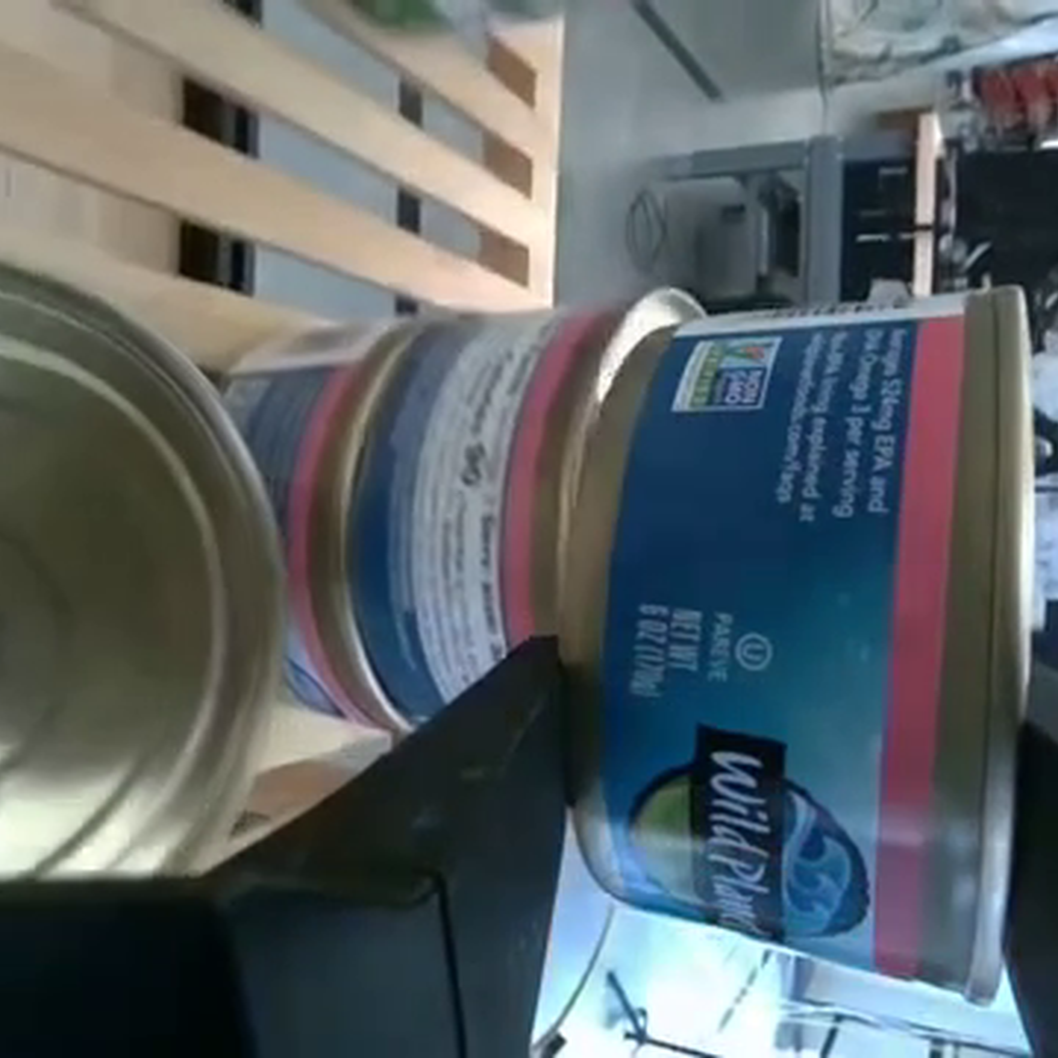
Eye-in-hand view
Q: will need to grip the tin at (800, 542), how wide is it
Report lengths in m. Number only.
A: 0.044
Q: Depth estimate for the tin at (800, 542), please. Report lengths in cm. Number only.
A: 9.1
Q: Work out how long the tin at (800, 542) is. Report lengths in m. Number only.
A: 0.066
